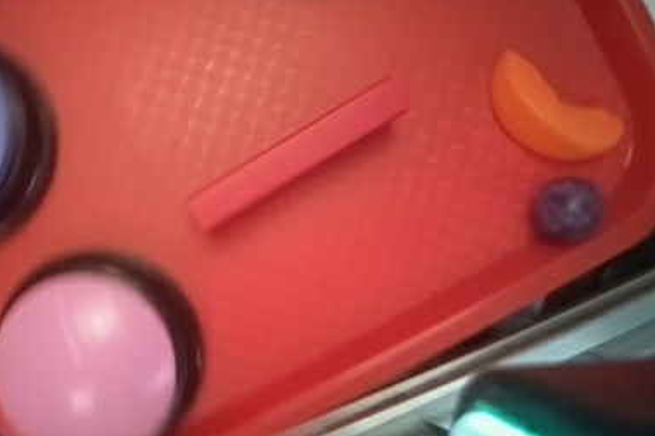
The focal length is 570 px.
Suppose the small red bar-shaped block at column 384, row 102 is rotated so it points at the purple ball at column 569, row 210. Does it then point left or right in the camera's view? right
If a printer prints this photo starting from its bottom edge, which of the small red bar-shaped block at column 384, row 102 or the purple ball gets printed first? the purple ball
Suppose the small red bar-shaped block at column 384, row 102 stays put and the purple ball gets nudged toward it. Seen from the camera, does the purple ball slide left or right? left
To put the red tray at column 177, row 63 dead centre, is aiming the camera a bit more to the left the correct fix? yes
